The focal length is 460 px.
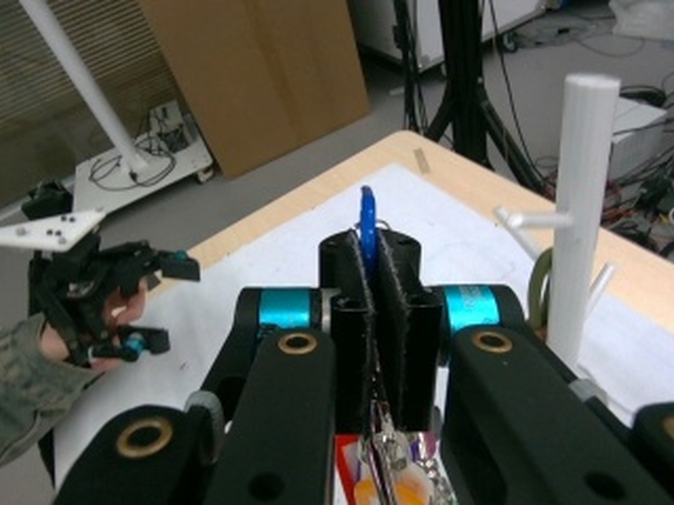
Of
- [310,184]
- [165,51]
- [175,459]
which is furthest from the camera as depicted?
[165,51]

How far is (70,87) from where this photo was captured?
207.8cm

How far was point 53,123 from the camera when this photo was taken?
2127 mm

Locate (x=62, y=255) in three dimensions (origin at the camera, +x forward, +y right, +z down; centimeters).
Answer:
(36.0, -22.3, 0.3)

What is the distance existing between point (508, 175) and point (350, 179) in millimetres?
1123

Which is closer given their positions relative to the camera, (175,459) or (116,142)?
(175,459)

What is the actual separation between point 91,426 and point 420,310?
480 millimetres

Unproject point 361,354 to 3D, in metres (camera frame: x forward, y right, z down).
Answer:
(0.082, 0.004, 0.018)

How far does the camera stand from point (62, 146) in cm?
220.0

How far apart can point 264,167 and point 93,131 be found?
3.214ft

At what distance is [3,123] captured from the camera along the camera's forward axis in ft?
6.656

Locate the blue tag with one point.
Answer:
(367, 224)

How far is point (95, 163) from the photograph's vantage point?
224.1 centimetres

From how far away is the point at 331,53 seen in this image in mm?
1834

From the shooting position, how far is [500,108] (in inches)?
73.56

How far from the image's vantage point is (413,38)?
117.9cm

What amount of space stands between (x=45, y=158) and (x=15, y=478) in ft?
5.080
